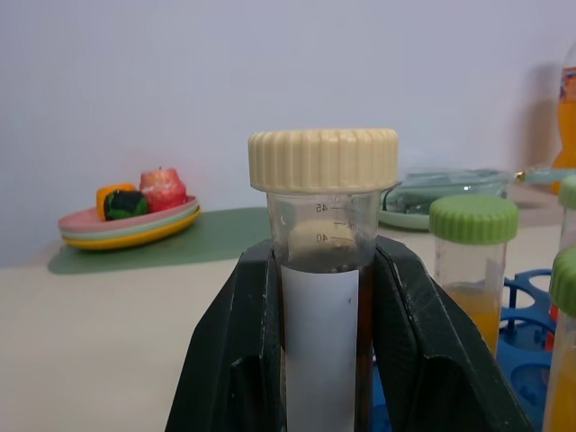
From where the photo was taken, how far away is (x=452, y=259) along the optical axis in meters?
0.144

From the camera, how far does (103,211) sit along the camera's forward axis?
20.66 inches

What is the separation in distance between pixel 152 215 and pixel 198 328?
43.4 centimetres

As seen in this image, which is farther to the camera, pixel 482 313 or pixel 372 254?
pixel 482 313

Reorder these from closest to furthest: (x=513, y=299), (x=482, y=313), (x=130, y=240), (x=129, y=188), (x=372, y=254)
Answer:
(x=372, y=254) → (x=482, y=313) → (x=513, y=299) → (x=130, y=240) → (x=129, y=188)

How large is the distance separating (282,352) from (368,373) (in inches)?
0.82

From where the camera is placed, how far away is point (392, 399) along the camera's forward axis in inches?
2.62

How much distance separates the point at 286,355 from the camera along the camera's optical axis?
0.084 meters

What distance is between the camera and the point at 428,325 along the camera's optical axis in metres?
0.061

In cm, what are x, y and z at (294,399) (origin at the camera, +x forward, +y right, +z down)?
(8.6, 0.2, 4.4)

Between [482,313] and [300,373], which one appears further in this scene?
[482,313]

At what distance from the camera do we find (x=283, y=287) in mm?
81

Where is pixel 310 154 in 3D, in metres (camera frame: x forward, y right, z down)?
(0.068, 0.004, -0.012)

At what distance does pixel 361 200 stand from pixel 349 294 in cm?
2.1

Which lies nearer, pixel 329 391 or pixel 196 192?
pixel 329 391

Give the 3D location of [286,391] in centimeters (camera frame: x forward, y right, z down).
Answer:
(8.7, 0.0, 4.3)

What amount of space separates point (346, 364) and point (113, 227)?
43.6 cm

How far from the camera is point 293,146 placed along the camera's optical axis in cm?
6.9

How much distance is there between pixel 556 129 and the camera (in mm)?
634

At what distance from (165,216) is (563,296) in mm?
453

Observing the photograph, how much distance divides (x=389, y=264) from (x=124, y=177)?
607 mm

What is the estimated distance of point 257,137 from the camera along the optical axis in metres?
0.074

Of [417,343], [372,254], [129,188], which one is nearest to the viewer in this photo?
[417,343]
